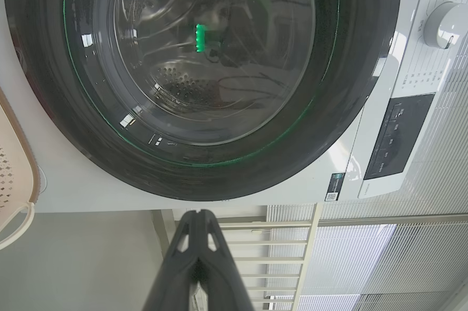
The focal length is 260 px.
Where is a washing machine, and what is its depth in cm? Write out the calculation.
Pixel: (242, 99)
Edges: (40, 101), (435, 101)
Size in pixels = 435 - 40 = 395 px
Real size: about 60.9 cm
Distance = focal length * real size / size in pixels = 260 * 60.9 / 395 = 40.1 cm
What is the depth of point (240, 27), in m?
0.376
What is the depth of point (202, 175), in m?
0.432
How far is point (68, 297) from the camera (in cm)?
75.6
